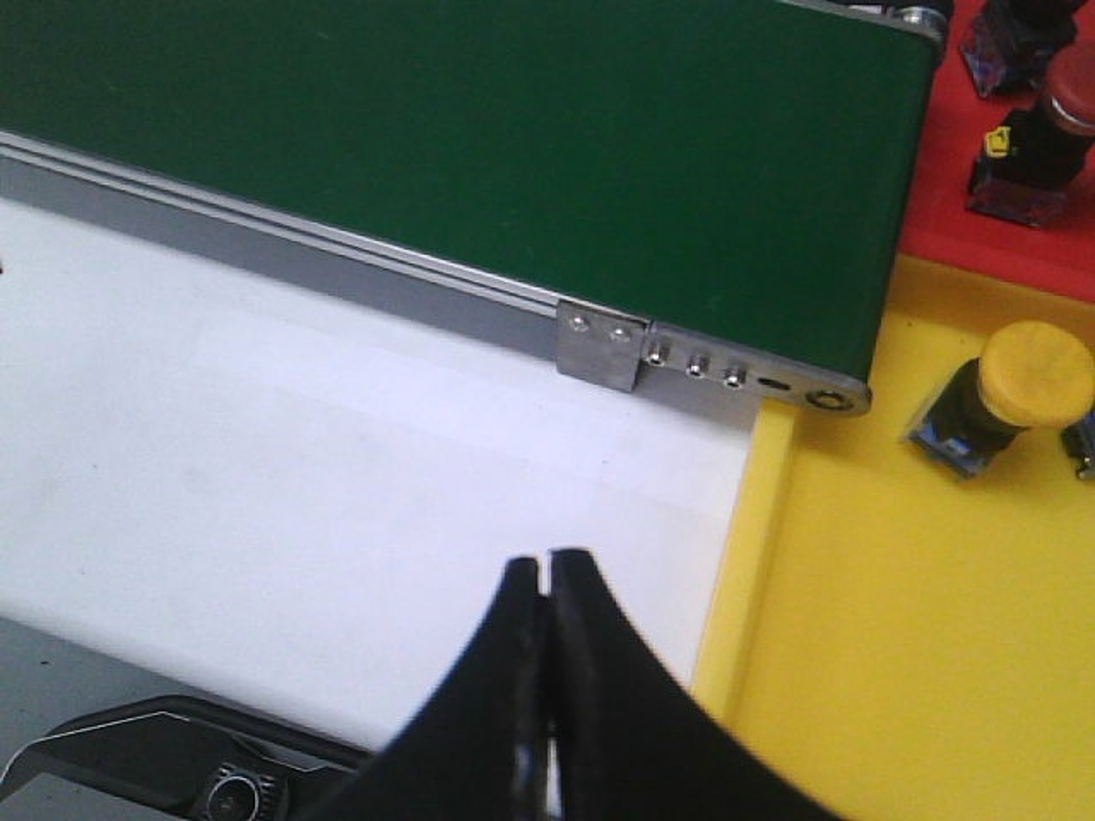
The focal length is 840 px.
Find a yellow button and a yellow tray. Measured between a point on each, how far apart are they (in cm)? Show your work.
Yellow button: at (1035, 377), depth ≈ 28.1 cm
Yellow tray: at (899, 654), depth ≈ 32.3 cm
Difference in the image plane ≈ 10.8 cm
Depth difference = 32.3 - 28.1 = 4.2 cm
Distance = √(difference in the image plane² + depth difference²) = √(10.8² + 4.2²) = 11.6 cm
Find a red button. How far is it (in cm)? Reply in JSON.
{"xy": [1070, 77], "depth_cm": 32.0}
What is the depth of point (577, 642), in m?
0.088
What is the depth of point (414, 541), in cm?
34.2
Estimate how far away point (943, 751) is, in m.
0.311
